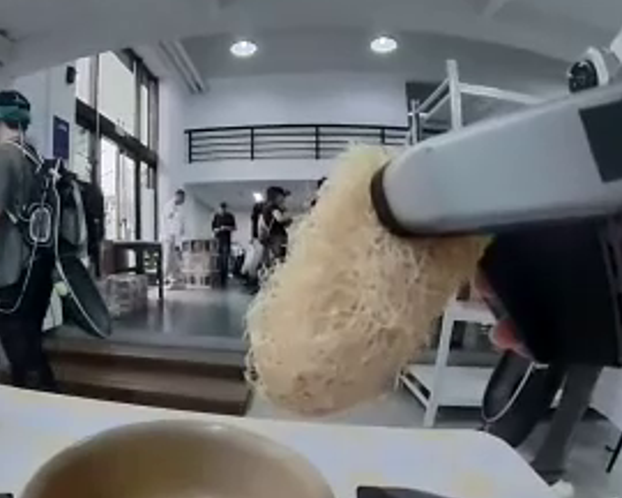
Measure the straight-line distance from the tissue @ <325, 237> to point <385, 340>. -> no tissue in this image
What is the distance between the camera and the scrubber @ <353, 291>? -> 0.12 meters
